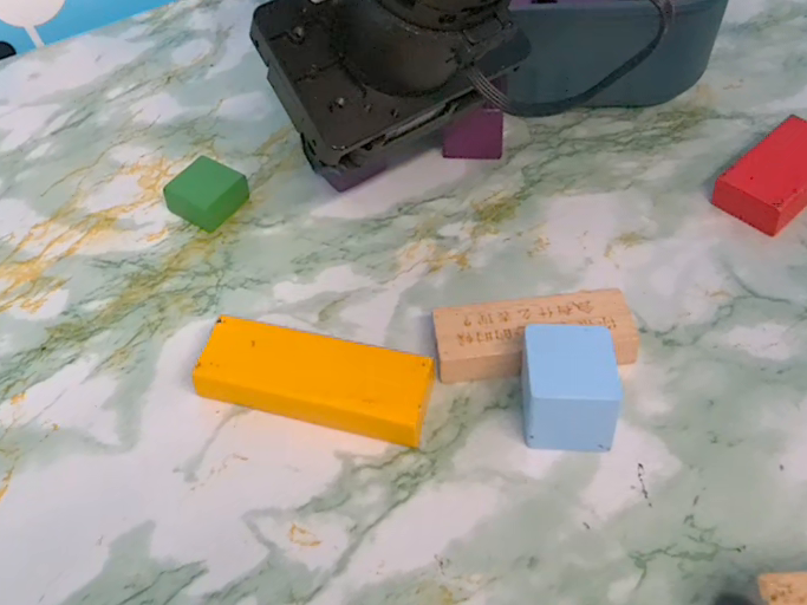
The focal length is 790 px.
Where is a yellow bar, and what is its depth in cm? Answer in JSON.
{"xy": [305, 376], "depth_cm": 30.5}
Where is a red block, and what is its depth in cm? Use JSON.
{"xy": [801, 155], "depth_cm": 35.7}
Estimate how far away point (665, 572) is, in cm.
25.2
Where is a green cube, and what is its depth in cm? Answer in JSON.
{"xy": [202, 189], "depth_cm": 39.3}
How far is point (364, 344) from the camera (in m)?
0.313
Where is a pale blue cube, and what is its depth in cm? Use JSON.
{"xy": [573, 391], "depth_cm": 27.2}
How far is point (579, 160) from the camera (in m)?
0.396
